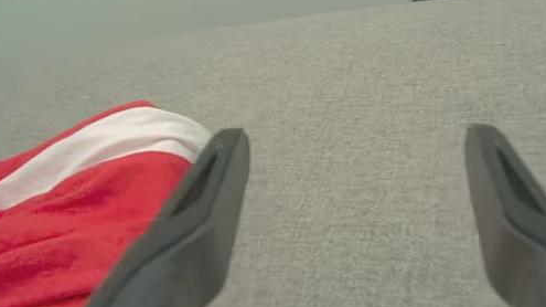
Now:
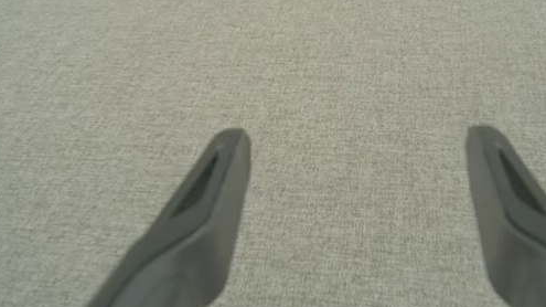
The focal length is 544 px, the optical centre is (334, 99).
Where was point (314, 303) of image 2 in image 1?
out of view
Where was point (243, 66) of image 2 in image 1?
[433, 129]
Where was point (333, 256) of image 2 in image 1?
out of view
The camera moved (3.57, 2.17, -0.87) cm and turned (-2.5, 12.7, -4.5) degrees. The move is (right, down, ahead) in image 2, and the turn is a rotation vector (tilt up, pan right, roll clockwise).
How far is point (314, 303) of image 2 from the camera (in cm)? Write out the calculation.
Same point in image 1: out of view, so can't triangulate
Estimated depth ~ 18.3 cm
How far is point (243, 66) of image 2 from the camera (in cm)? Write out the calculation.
Same point in image 1: (433, 129)
Lens distortion: small
Without the rotation = (433, 129) rotated by (2.5, -12.7, 4.5) degrees = (310, 108)
Parallax in x = 310 - 243 = 67 px
Pixels from centre = 310 - 334 = -24 px
Depth = (focal length * move right - pixels from centre * move ahead) / parallax = (544 * 3.57 - (-24) * (-0.87)) / 67 = (1942.08 - 20.88) / 67 = 1921.2 / 67 = 28.7 cm
